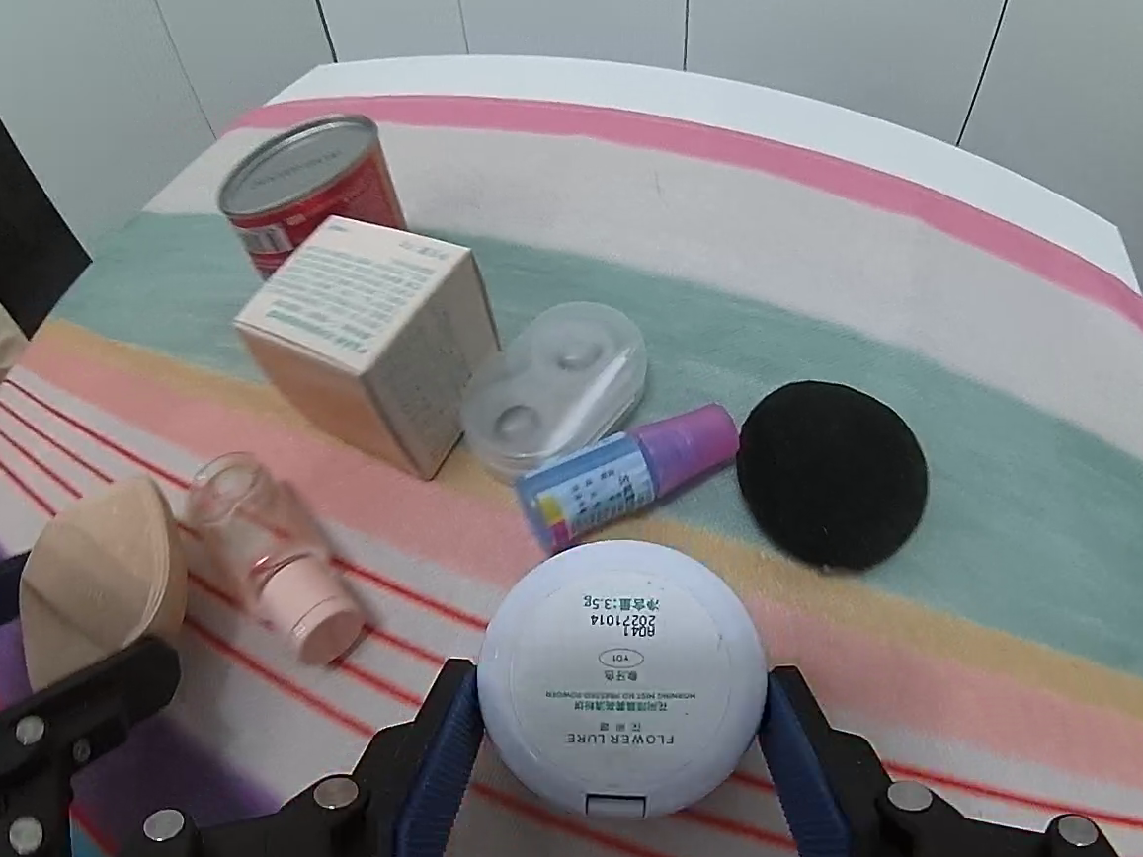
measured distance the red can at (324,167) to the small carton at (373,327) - 0.07 metres
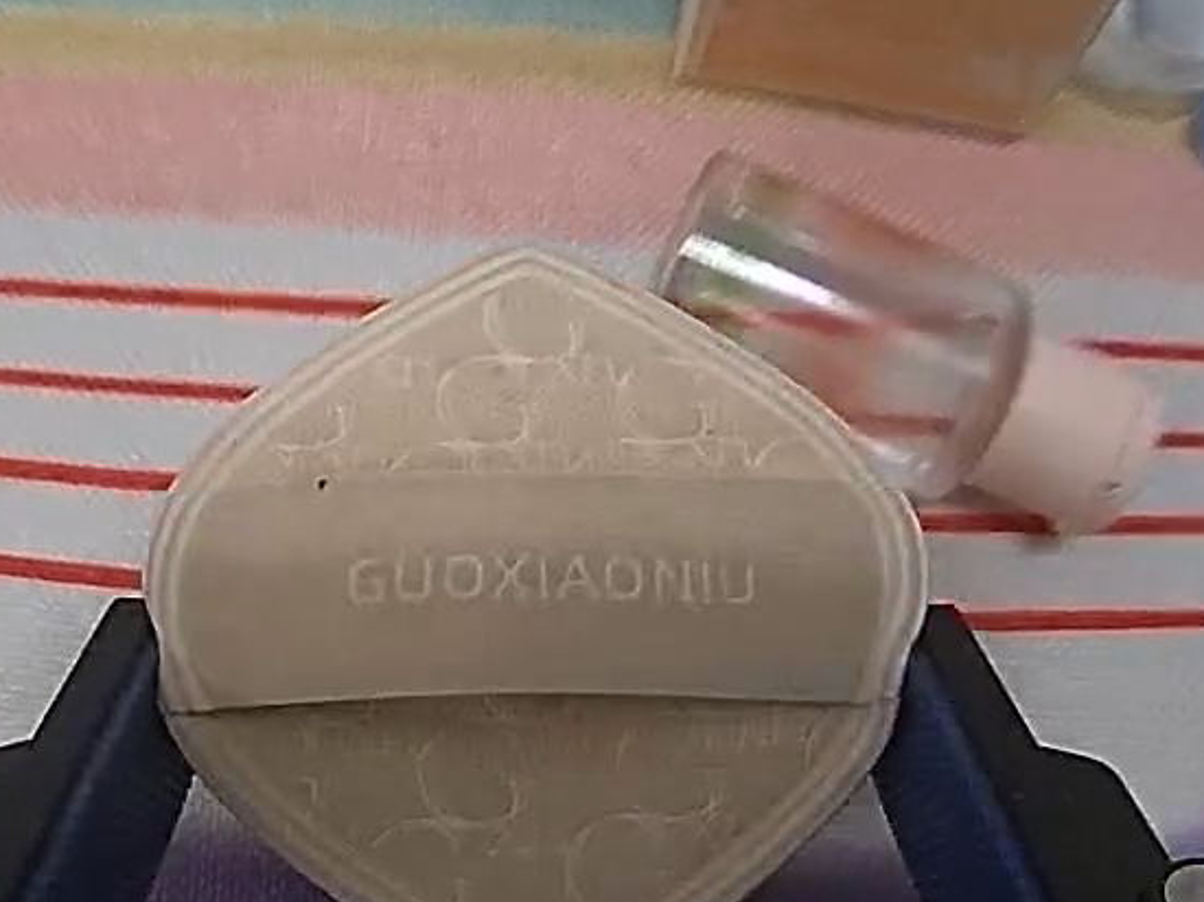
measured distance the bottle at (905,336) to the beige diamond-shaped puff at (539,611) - 0.06 metres
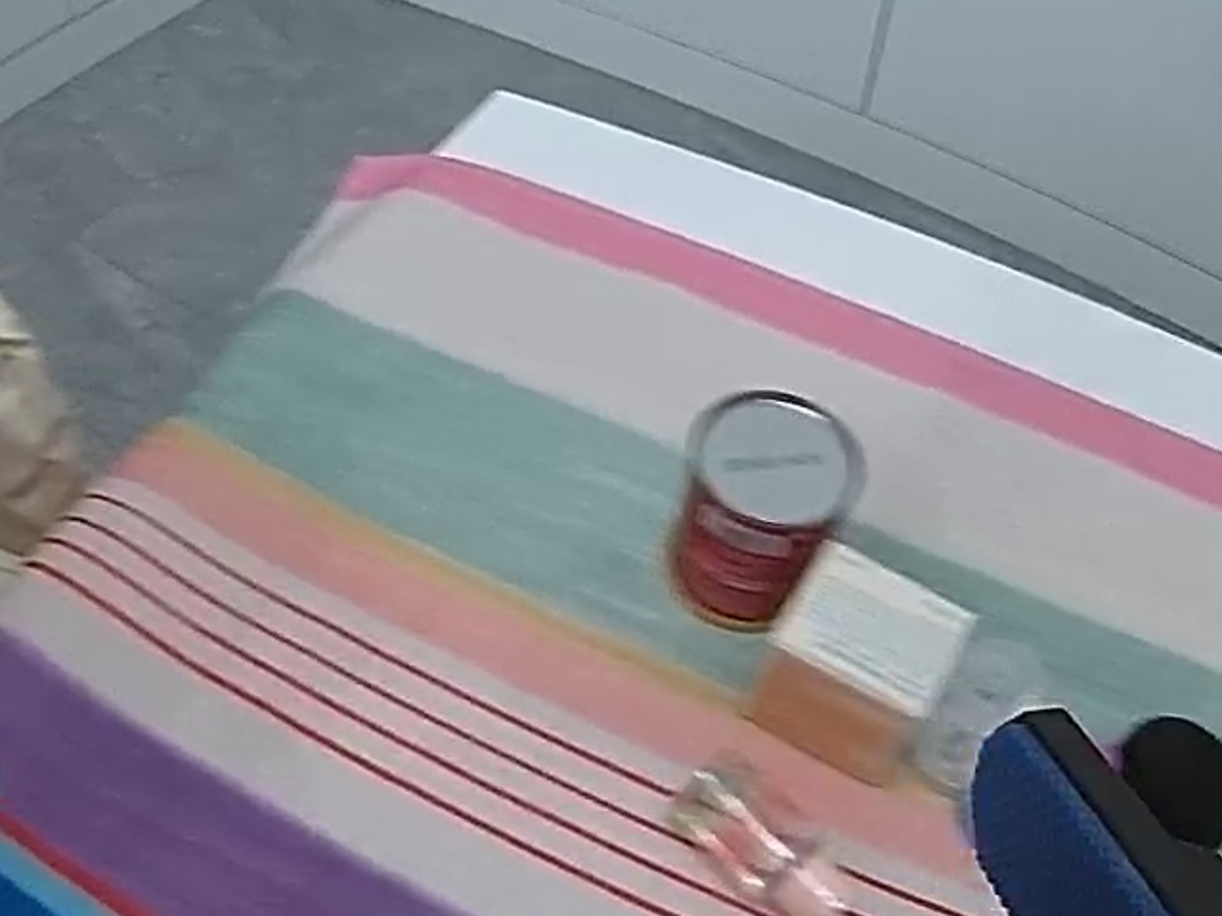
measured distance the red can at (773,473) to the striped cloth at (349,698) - 0.15 metres
